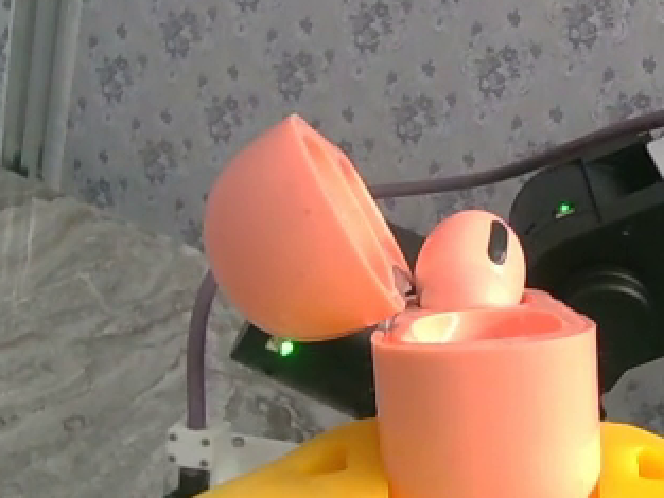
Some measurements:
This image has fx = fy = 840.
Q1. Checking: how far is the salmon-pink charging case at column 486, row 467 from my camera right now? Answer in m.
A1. The distance from the camera to the salmon-pink charging case at column 486, row 467 comes out to 0.07m.

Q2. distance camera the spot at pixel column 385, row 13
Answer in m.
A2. The camera sees the spot at pixel column 385, row 13 at a depth of 0.70m.

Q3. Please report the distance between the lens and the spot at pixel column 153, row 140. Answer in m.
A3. Looking through the camera, the spot at pixel column 153, row 140 is about 0.84m away.

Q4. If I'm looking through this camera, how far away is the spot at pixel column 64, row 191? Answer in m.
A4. The camera is separated from the spot at pixel column 64, row 191 by 0.81m.

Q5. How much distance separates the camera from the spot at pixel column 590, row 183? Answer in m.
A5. From the viewpoint of this photo, the spot at pixel column 590, row 183 is 0.30m away.

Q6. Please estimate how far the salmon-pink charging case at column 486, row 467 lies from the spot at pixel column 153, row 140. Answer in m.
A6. The 3D distance between the salmon-pink charging case at column 486, row 467 and the spot at pixel column 153, row 140 comes to 0.80m.

